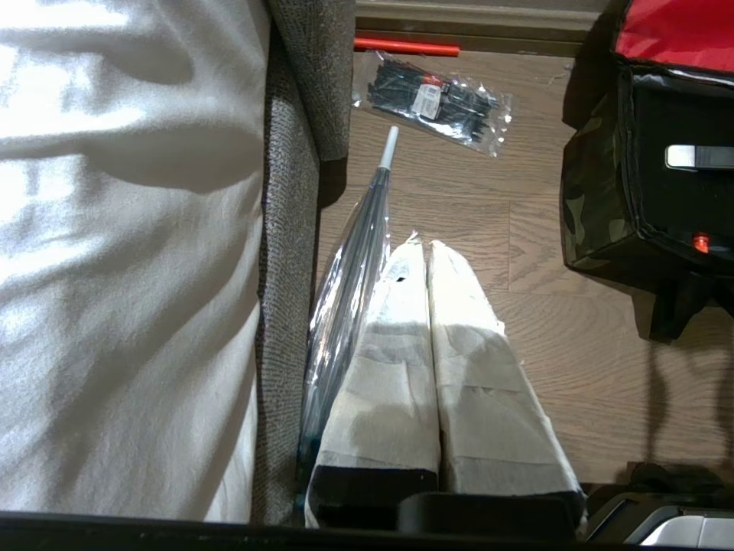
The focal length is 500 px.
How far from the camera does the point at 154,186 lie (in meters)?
0.193

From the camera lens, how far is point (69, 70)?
0.504ft

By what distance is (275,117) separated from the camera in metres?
0.388

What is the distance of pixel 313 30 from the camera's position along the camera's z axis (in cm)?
35.8

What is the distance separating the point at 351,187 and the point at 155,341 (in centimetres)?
54.1

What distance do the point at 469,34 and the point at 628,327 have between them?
47.2 cm

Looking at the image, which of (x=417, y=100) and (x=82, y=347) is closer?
(x=82, y=347)

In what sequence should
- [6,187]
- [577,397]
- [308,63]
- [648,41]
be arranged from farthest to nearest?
[577,397] > [648,41] > [308,63] > [6,187]

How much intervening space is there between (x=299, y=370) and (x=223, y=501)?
239 millimetres

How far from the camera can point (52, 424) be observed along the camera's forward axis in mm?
145

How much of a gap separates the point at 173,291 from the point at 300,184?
0.874 ft

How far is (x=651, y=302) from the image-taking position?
0.673 meters

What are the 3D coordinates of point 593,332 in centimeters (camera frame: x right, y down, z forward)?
(30.6, 7.8, 66.8)

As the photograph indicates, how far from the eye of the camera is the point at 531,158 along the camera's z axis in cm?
71.9

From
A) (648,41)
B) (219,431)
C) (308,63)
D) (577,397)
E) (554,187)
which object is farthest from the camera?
(554,187)

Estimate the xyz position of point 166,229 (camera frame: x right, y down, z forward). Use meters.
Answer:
(-0.080, -0.018, 0.200)

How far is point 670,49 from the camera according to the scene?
1.850ft

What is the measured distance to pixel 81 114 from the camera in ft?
0.513

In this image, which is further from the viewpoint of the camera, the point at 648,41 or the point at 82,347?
the point at 648,41

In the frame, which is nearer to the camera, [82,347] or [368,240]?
[82,347]

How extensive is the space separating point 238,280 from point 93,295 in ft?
0.405

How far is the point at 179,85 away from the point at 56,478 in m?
0.154

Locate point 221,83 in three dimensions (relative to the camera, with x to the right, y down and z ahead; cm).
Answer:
(-7.6, -10.0, 26.2)
